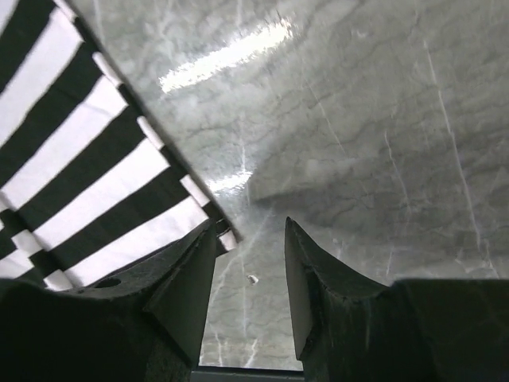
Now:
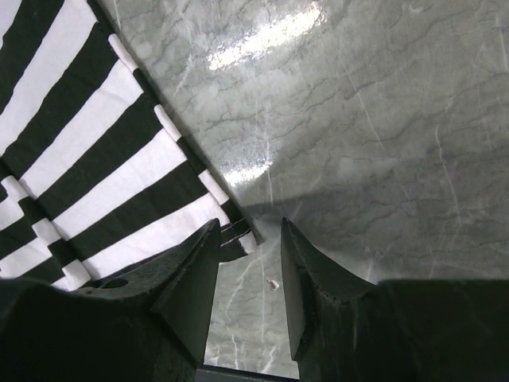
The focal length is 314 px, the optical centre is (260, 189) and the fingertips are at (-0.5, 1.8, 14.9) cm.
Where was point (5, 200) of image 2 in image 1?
out of view
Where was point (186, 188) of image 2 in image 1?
[169, 192]
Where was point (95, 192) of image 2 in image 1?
[78, 201]
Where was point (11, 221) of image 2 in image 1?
out of view
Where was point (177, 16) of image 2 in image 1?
[159, 37]
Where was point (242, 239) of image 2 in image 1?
[222, 237]
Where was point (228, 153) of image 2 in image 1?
[207, 159]
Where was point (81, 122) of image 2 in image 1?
[65, 134]
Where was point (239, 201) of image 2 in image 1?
[219, 203]
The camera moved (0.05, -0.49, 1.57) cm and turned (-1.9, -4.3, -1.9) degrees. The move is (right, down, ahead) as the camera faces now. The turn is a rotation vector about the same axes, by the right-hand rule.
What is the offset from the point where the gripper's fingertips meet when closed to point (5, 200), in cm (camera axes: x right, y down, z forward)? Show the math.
Match in image 1: out of view, so can't triangulate
Depth by eye ≈ 23.9 cm
Right of the camera ≈ -19.8 cm
Down from the camera ≈ 0.9 cm
From the fingertips = (right, down, depth) − fingertips = (-19.8, 0.9, 23.9) − (-0.5, 1.8, 14.9) = (-19.3, -0.9, 9.0) cm
Between the fingers? no
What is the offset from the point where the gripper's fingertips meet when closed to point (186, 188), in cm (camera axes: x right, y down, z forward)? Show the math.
Match in image 1: (169, 192)
Lens distortion: small
Corrected for the turn = (169, 192) rotated by (1.9, 4.3, 1.9) degrees = (194, 179)
Shift in y = 179 − 188 = -9 px, too small to triangulate
Depth by eye ≈ 16.6 cm
Right of the camera = (x − centre x) × depth ÷ focal length = (186 − 260) × 16.6 ÷ 314 = -3.9 cm
Down from the camera = (y − centre y) × depth ÷ focal length = (188 − 189) × 16.6 ÷ 314 = -0.1 cm
From the fingertips = (right, down, depth) − fingertips = (-3.9, -0.1, 16.6) − (-0.5, 1.8, 14.9) = (-3.4, -1.9, 1.7) cm
Between the fingers? no
